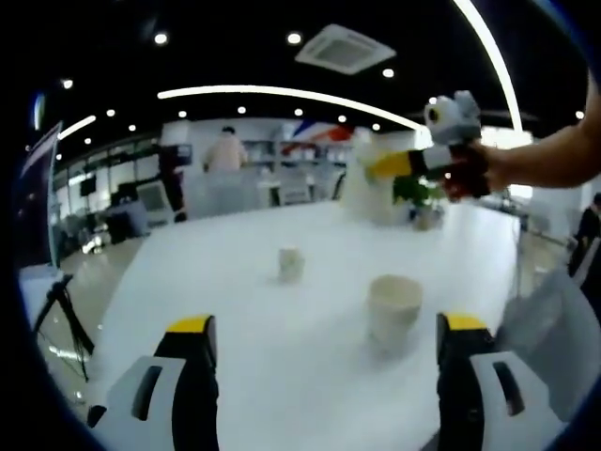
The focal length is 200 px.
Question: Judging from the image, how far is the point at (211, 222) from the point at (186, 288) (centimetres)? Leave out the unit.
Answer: 63.4

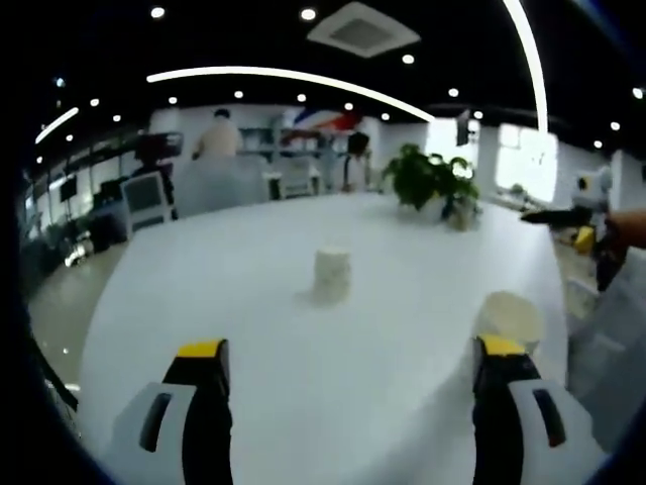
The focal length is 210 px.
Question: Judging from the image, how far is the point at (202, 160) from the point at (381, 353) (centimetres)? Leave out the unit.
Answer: 104.0

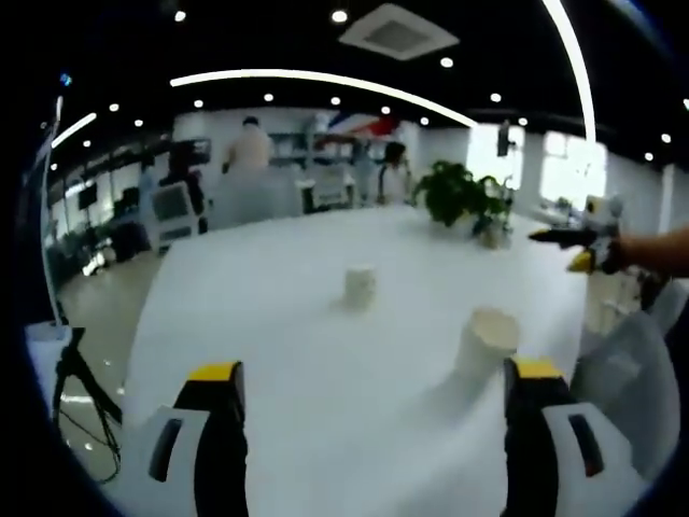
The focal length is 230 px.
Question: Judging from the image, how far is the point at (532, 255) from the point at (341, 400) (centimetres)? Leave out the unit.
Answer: 88.6

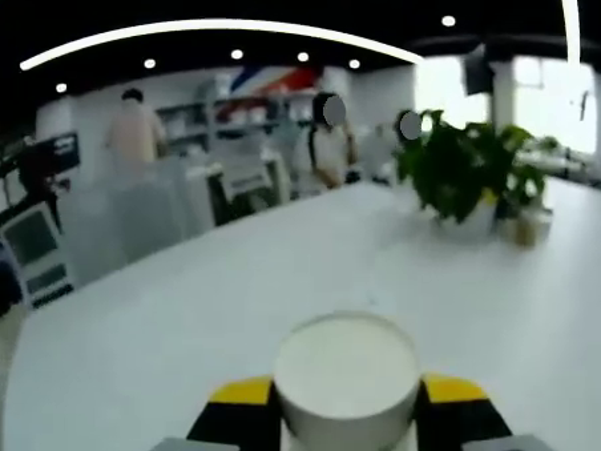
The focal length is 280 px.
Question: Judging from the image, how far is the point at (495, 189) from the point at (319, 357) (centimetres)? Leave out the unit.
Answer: 60.2

